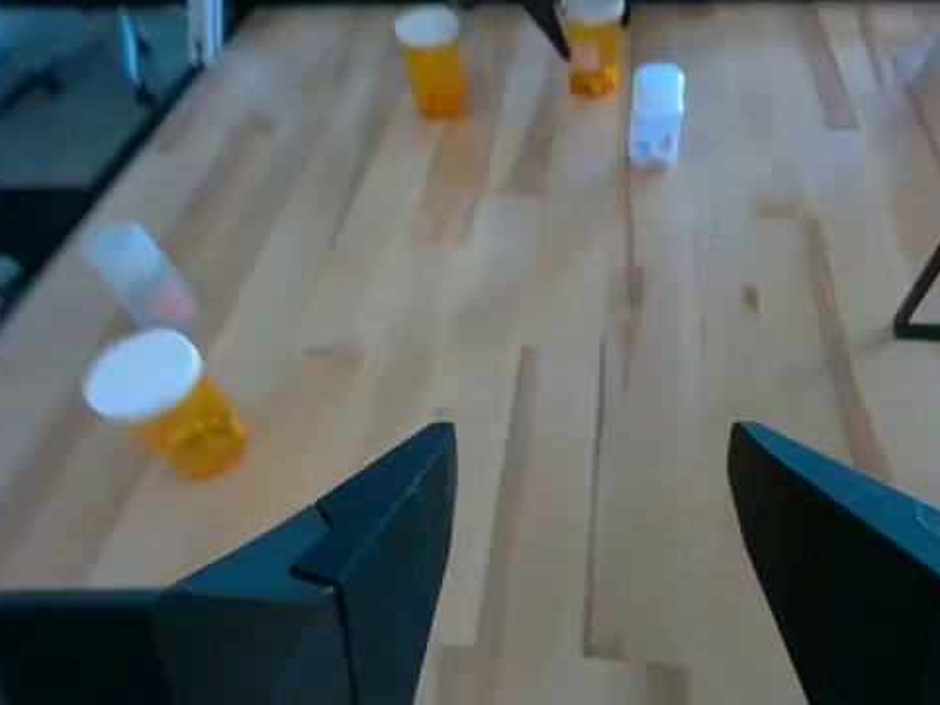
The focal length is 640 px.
If a printer prints this photo starting from its bottom edge, which of the white bottle seen at (658,81) or the white cap seen at (145,371) gets printed first?
the white cap
Cropping in from just one edge, from which edge, bottom or top, would the white bottle seen at (658,81) survive longer than the white cap seen at (145,371)?
bottom
Trimming the picture from its right side, which would disappear sooner: the white bottle seen at (658,81) or the white cap seen at (145,371)?
the white bottle
Slicing the image top to bottom at a point between the white bottle seen at (658,81) and the white cap seen at (145,371), would the white bottle seen at (658,81) be in the right or left half?
right
